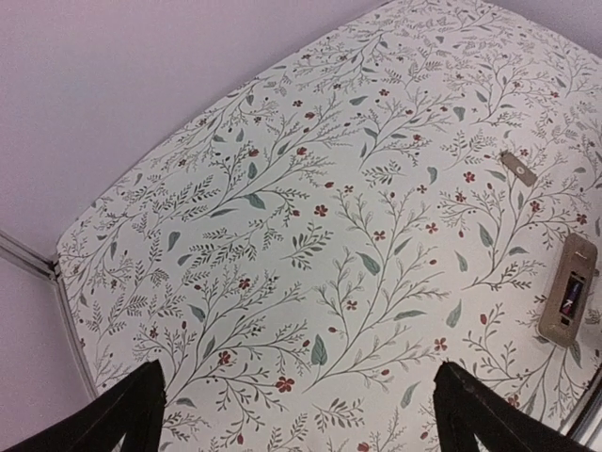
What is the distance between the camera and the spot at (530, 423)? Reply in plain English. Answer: About 0.052 metres.
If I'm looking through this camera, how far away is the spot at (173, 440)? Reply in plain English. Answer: Estimated at 0.291 metres.
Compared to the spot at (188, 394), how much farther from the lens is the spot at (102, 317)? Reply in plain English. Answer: Close to 0.075 metres.
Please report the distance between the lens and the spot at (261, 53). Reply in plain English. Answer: Estimated at 0.561 metres.
